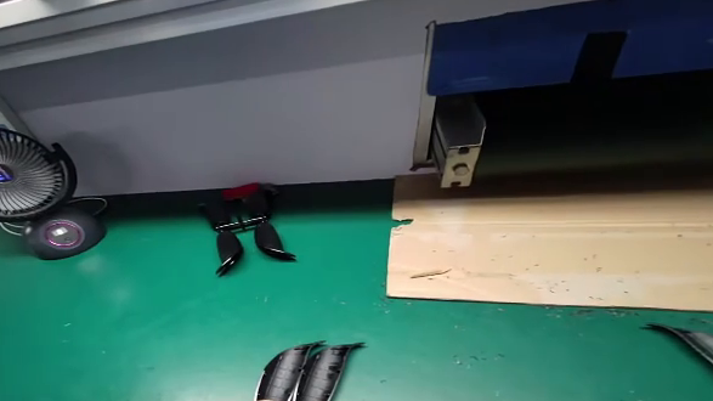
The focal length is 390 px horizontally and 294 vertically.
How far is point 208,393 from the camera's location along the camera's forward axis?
1.041ft

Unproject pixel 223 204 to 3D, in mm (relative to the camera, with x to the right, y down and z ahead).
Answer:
(-238, 3, 683)

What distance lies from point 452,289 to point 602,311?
14.4cm

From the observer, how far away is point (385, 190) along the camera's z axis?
2.277ft

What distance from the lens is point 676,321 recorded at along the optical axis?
424 mm

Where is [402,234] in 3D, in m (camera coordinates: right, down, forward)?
(0.062, 0.065, 0.573)

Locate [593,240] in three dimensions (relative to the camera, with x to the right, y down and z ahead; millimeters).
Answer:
(282, 71, 544)

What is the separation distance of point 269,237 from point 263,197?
0.543 ft

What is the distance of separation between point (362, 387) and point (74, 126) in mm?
760

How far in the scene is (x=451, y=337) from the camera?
0.398 m

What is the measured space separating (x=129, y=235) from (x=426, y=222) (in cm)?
50.4

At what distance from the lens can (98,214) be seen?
70.9cm

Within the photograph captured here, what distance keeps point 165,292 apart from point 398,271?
0.317 m

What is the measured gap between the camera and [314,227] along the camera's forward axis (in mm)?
599

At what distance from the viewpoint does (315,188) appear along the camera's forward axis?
0.708 meters

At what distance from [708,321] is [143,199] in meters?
0.853

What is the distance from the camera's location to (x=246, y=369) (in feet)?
1.138

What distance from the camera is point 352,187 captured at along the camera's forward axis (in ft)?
2.317
